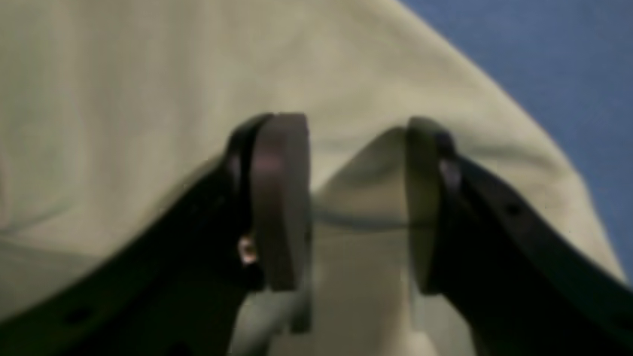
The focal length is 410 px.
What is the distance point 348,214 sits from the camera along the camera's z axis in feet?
0.372

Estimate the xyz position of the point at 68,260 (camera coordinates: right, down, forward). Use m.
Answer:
(-0.081, 0.027, 0.143)

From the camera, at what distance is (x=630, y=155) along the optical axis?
0.370 feet

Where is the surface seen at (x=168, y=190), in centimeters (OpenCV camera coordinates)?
(-4.7, 0.4, 13.9)

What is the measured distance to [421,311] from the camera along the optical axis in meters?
0.113

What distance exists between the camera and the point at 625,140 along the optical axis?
0.371 feet

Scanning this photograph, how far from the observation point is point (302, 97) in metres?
0.132

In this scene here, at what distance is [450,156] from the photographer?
85 millimetres

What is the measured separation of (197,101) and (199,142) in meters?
0.014

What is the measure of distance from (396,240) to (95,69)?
11.6 centimetres

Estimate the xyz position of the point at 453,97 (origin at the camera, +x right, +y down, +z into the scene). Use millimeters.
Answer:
(42, -24, 121)

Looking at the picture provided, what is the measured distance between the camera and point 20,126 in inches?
5.83

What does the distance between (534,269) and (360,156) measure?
5.9cm

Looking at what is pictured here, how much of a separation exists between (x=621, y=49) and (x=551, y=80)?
22mm

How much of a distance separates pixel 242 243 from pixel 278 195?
0.046ft

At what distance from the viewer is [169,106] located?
0.141 meters

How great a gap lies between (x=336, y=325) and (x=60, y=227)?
0.319ft

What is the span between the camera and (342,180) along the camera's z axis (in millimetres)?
113
